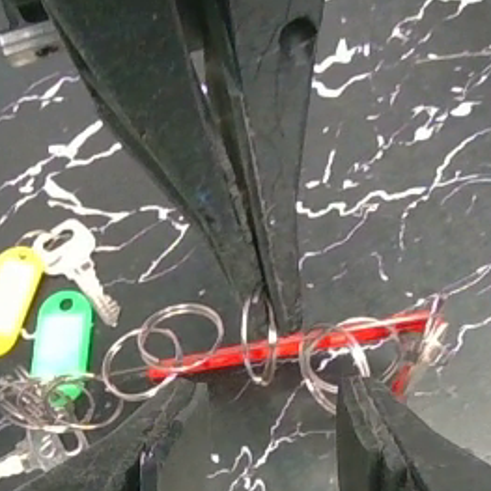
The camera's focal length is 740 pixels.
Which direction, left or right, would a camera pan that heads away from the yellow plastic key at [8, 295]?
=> right
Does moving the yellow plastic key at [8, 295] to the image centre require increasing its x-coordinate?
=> yes
